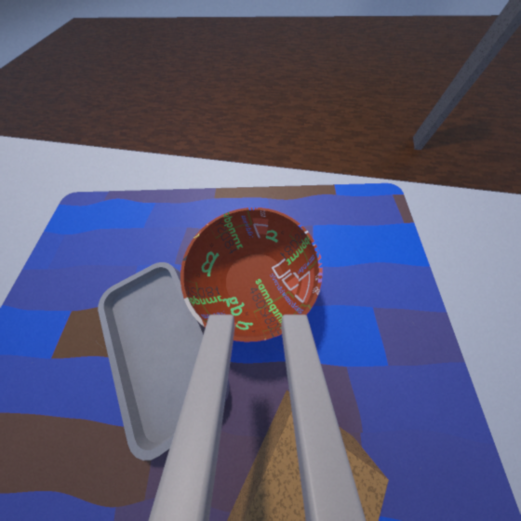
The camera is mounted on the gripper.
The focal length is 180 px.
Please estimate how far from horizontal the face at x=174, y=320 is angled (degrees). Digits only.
0
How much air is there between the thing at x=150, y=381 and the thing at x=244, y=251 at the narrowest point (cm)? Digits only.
1.6
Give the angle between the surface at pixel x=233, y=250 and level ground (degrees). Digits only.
44
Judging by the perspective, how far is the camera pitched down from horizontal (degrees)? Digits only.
67
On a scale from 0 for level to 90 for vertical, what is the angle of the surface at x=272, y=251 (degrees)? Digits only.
41
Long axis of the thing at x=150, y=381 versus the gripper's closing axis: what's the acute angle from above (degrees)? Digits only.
59
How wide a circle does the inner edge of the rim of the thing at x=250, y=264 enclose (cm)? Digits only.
11.3
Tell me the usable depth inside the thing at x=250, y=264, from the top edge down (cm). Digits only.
4.5
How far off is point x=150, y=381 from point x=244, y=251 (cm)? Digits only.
14.8
